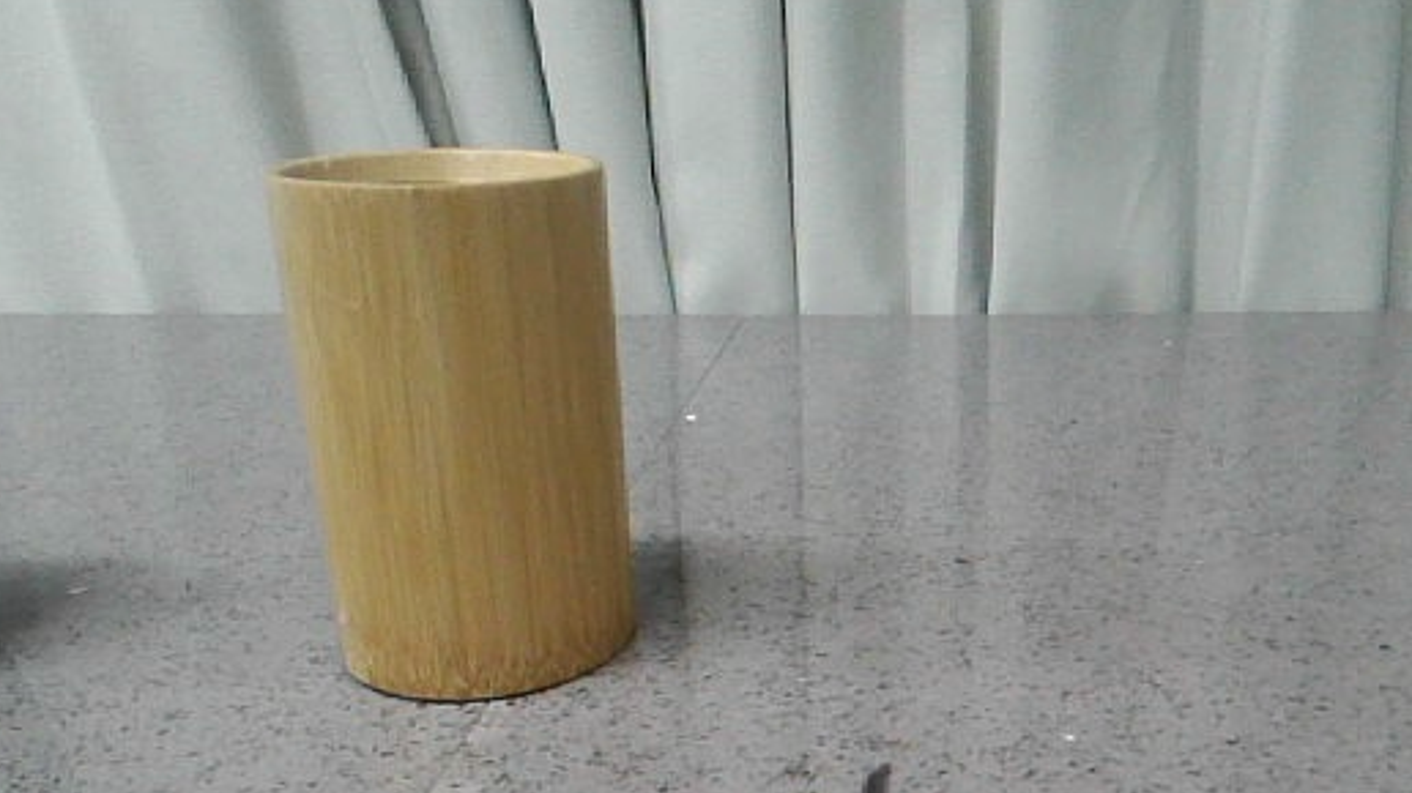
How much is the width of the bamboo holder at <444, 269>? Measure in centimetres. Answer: 7.5 centimetres
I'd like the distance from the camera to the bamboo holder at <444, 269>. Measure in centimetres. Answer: 30.8 centimetres
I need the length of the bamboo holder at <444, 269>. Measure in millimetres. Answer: 150 millimetres
